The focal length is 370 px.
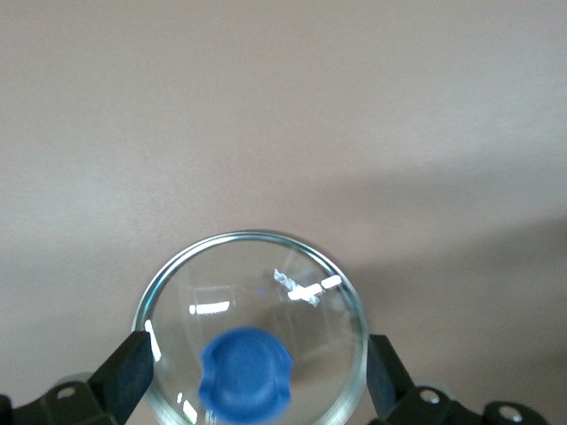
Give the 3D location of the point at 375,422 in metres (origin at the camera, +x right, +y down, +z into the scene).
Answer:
(0.022, 0.050, 0.086)

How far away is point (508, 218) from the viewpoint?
26.7cm

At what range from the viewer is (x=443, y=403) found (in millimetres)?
101

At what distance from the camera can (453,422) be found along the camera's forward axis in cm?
9.8

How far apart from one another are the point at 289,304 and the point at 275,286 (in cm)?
1.7

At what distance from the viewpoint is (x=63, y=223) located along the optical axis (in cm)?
26.8

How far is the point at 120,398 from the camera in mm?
121

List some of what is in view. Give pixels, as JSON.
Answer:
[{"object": "glass lid", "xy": [253, 340]}]

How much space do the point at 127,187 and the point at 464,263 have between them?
0.254 meters

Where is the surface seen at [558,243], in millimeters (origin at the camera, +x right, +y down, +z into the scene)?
(203, 23, 267)

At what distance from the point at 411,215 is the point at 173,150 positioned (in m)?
0.180

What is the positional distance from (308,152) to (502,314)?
187mm

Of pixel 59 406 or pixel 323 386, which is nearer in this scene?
pixel 59 406

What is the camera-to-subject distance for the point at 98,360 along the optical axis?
0.271 metres

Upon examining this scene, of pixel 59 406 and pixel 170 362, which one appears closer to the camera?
pixel 59 406

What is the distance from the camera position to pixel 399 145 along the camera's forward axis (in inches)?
10.46

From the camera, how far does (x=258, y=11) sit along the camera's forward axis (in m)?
0.263

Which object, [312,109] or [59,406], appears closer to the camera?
[59,406]
